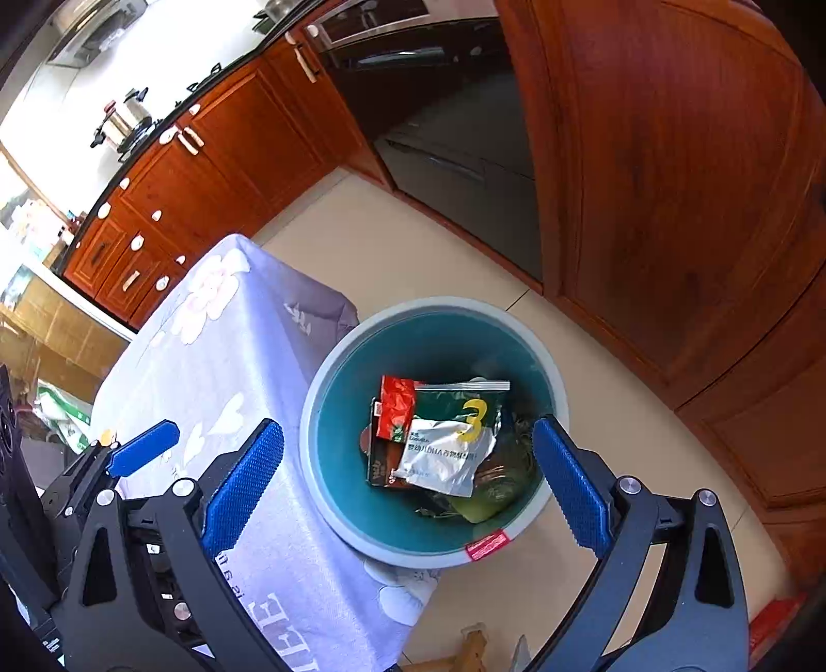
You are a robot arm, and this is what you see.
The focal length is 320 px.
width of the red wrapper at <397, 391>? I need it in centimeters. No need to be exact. Roughly 4cm.
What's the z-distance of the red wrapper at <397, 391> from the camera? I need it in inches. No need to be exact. It's 14in away.
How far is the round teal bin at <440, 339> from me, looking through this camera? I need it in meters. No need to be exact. Depth: 0.33m.
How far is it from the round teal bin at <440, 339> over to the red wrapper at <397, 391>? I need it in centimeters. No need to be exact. 8cm
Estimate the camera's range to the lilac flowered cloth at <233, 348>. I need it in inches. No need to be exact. 12in.
